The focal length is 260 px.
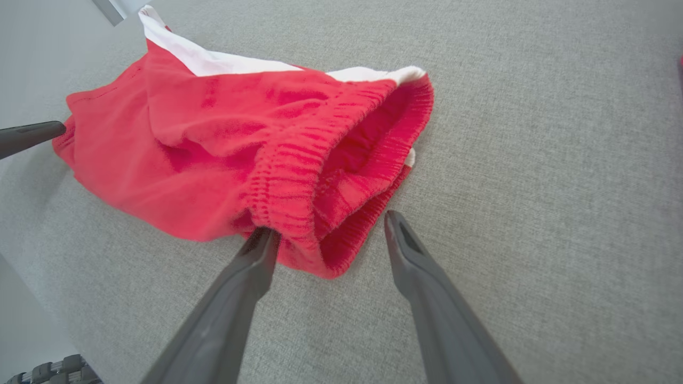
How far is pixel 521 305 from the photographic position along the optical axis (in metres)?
0.106

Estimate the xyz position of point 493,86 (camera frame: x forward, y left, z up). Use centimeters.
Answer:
(15.6, -9.3, 6.4)

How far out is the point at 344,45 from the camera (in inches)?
8.12

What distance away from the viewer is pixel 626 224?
0.355ft

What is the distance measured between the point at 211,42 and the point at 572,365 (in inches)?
13.60

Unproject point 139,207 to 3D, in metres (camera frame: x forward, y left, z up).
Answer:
(0.148, 0.114, -0.009)

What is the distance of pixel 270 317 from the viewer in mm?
128

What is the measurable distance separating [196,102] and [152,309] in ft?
0.414

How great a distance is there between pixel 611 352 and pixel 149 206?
0.727ft

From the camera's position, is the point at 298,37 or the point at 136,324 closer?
the point at 136,324

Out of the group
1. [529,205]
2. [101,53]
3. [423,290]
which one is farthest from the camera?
[101,53]

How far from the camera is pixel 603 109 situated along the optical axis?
0.135 metres

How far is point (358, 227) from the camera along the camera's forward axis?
0.424 feet

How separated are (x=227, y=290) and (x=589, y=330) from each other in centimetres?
13.3

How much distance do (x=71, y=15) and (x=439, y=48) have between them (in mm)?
1102

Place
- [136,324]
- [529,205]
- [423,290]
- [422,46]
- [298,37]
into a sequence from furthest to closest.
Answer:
1. [298,37]
2. [422,46]
3. [136,324]
4. [529,205]
5. [423,290]

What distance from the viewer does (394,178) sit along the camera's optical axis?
0.430ft

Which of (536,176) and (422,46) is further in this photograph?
(422,46)

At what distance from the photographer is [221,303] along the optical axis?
6.6 centimetres

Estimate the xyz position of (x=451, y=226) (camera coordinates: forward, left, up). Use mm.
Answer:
(124, -53, -17)

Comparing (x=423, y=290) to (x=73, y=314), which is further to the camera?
(x=73, y=314)

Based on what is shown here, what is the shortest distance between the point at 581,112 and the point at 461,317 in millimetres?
146

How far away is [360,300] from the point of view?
0.121m
